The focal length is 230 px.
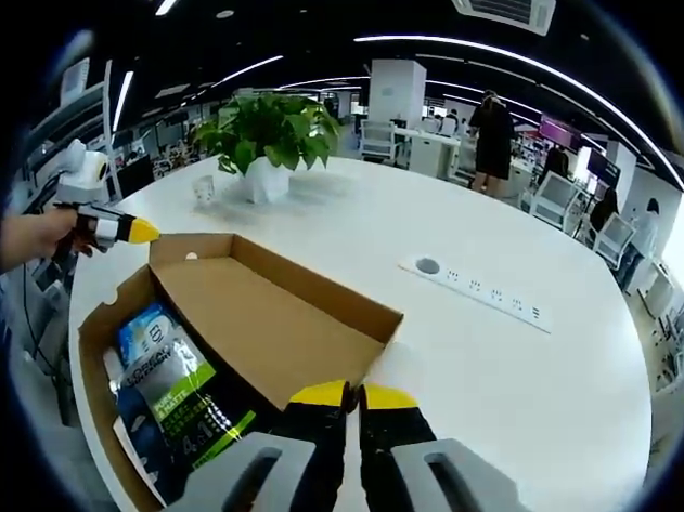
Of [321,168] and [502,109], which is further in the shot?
[502,109]

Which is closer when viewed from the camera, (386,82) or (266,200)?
(266,200)

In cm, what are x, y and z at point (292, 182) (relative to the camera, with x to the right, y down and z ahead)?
(-16.6, -24.6, 72.2)

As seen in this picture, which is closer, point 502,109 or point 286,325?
point 286,325

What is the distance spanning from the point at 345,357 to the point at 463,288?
0.797ft

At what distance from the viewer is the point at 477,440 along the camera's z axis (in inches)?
5.63

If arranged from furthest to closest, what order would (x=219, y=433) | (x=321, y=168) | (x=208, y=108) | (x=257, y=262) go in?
(x=208, y=108)
(x=321, y=168)
(x=257, y=262)
(x=219, y=433)

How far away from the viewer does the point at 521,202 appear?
6.295ft

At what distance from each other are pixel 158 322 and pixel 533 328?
1.775 ft

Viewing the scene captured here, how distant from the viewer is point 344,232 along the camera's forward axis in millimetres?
455

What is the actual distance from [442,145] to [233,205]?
2.786 m

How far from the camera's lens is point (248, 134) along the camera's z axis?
42.5 centimetres

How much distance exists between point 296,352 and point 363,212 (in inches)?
16.19

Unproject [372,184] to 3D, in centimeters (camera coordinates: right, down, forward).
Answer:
(9.6, -23.2, 71.1)

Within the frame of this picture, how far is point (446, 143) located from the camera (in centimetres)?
243.7

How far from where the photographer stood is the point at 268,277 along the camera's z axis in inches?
11.61

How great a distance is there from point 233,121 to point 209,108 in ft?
21.985

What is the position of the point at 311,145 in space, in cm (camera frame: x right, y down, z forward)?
(-7.2, -25.7, 48.5)

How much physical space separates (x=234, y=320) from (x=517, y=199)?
2.988 meters

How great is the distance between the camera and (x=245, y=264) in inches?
12.53

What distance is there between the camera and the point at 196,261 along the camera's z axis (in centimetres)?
28.0

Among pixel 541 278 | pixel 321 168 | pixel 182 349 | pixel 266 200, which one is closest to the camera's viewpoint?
pixel 182 349

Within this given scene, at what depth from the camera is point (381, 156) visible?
9.576 ft
